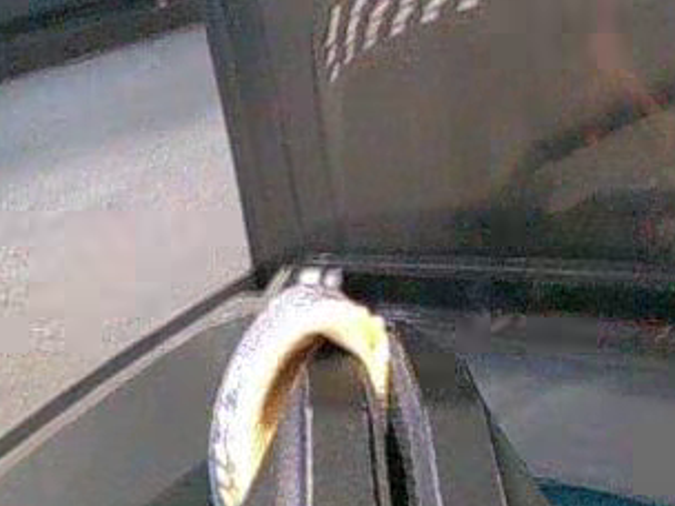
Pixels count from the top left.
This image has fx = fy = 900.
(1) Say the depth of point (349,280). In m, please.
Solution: ~0.472 metres
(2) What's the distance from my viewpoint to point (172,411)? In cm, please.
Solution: ~46.4 centimetres
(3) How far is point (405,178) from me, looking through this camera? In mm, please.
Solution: ~450 millimetres
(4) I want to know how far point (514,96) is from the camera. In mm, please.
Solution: ~396 millimetres
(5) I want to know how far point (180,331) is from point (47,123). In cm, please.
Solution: ~21.7 centimetres
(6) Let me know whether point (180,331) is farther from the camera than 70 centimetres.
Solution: no
